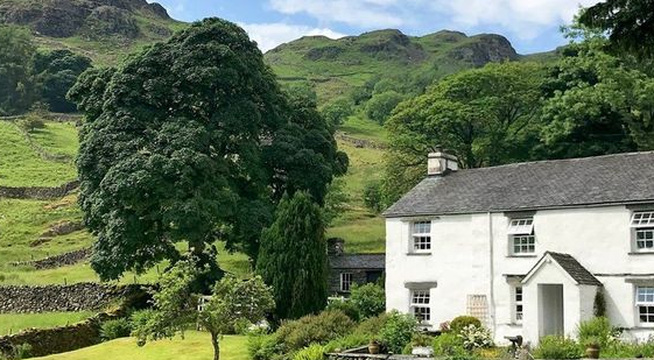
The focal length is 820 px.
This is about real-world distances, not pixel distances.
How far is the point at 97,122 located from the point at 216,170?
7186mm

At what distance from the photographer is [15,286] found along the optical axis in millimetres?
42889

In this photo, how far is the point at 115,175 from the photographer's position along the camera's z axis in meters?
39.7

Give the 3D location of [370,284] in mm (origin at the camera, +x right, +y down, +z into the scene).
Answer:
(2043, 4985, 39292)

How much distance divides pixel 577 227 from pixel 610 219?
1285 millimetres

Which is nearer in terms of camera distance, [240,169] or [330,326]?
[330,326]

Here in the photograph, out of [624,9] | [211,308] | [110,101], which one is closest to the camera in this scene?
[624,9]

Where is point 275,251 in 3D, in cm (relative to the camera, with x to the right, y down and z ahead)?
(-220, 303, 3512)

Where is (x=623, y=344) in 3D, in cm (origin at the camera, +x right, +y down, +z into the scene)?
(896, 497, 2528)

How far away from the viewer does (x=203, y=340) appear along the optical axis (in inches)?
1293

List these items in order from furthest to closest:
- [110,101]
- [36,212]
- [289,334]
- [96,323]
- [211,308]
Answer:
[36,212]
[110,101]
[96,323]
[289,334]
[211,308]

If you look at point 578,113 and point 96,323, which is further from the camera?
point 578,113

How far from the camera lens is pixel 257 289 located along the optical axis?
2447cm

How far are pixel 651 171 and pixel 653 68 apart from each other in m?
19.8

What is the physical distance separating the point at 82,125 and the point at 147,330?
24769 millimetres

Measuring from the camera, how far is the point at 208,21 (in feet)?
151

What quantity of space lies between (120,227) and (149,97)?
7.92 m

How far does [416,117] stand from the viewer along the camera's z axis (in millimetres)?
55735

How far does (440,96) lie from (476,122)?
3168mm

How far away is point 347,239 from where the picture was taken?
59.1m

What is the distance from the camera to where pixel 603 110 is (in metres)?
49.0

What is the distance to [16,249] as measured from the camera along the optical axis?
189 feet

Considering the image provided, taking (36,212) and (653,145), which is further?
(36,212)
